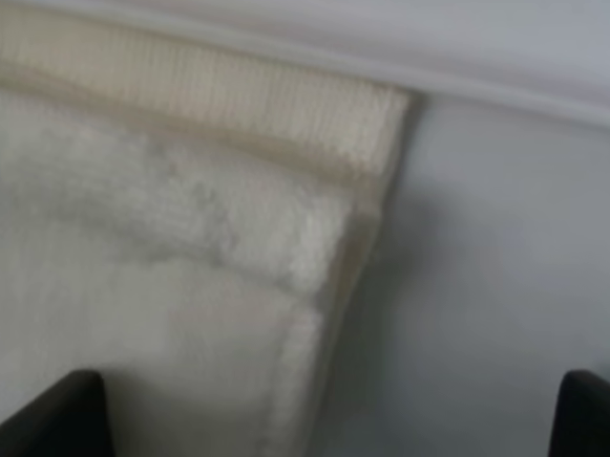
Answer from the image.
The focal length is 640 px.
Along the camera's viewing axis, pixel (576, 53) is 10.8 centimetres out.
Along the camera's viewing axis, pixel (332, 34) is 11.1 centimetres out.
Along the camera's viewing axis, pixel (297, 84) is 11.2 centimetres out.
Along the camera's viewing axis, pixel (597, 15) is 10.6 centimetres out.
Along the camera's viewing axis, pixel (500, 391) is 12.9 centimetres out.
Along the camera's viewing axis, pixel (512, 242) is 11.8 centimetres out.
